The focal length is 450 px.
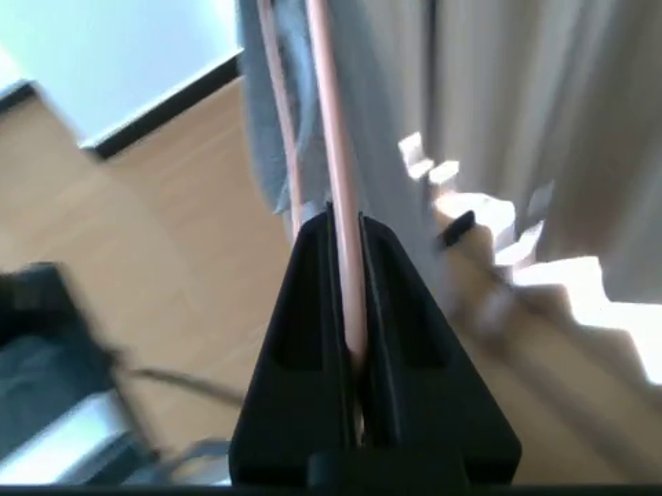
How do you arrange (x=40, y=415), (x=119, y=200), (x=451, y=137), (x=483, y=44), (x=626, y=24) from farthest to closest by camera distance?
(x=119, y=200), (x=451, y=137), (x=483, y=44), (x=626, y=24), (x=40, y=415)

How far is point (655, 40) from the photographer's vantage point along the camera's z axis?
595 millimetres

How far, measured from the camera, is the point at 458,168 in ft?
3.782

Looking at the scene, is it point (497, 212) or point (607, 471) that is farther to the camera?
point (497, 212)

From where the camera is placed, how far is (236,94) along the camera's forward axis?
1.847 meters

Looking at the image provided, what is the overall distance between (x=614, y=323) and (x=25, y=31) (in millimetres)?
1860

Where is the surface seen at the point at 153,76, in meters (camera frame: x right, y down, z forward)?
(-0.705, -0.683, 1.761)

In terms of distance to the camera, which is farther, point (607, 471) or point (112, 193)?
point (112, 193)

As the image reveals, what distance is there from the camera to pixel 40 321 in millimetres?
473

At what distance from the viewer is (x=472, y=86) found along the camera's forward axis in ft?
2.900

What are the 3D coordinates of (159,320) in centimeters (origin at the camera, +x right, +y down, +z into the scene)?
(-52.6, 22.3, 135.8)

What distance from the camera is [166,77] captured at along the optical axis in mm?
1801

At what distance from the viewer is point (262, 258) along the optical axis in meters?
1.378

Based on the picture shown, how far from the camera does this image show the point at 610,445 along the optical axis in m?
0.913

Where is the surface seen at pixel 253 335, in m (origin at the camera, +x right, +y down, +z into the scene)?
(-0.219, 0.247, 1.258)

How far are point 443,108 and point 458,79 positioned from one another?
111mm

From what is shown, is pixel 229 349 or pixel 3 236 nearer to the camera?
pixel 229 349

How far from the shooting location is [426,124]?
110.7 centimetres

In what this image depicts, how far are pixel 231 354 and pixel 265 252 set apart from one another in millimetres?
327

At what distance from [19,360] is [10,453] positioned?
3.70 inches

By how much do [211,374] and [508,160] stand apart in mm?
916

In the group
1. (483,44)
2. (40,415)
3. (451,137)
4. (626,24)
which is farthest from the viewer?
(451,137)

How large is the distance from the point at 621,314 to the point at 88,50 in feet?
5.905
